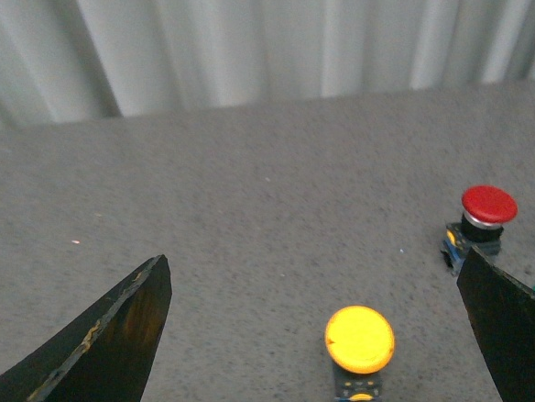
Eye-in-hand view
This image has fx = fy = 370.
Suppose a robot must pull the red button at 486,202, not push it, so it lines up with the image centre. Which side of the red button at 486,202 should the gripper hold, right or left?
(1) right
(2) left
2
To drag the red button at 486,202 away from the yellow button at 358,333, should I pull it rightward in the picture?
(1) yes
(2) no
1
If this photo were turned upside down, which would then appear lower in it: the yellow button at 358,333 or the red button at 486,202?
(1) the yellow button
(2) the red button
2
